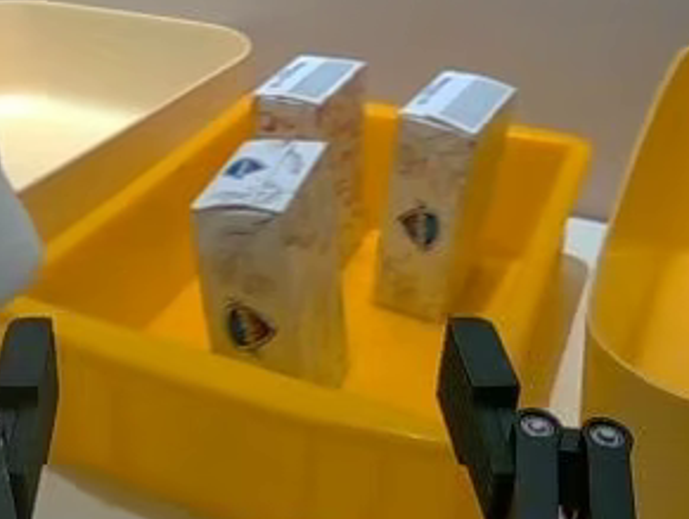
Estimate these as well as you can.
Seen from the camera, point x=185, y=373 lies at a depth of 11.4 inches.
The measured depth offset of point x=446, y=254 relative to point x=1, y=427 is 10.9 inches.
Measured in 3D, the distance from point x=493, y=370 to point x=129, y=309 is 10.7 inches.
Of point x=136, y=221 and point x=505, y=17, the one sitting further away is point x=505, y=17.
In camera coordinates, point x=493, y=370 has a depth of 6.4 inches.
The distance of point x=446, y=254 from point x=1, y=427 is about 11.6 inches.
